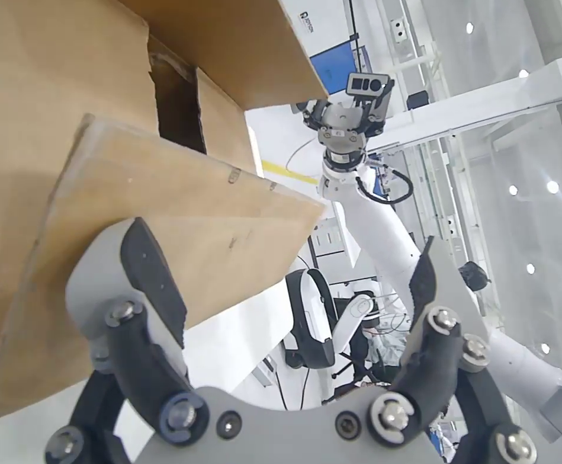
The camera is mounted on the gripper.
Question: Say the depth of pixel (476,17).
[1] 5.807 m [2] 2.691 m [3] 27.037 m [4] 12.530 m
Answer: 1

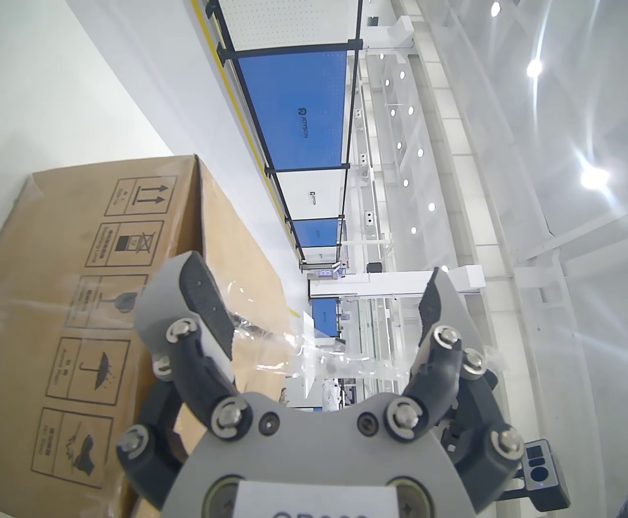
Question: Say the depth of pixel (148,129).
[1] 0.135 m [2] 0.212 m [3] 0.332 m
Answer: 3

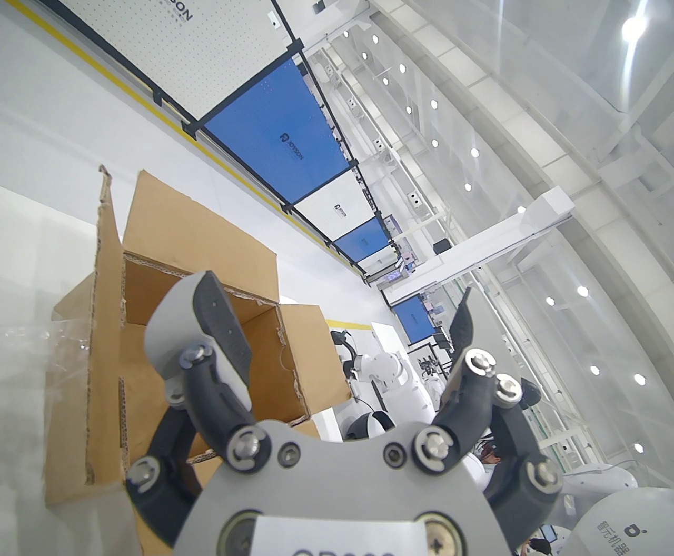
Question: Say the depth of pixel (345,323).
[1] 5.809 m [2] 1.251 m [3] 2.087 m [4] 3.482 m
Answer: 4

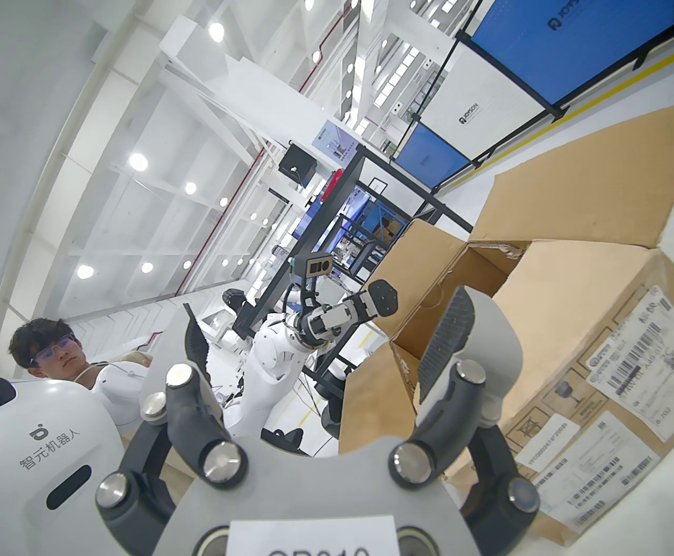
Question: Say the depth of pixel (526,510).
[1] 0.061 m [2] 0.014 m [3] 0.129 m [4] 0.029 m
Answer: 1

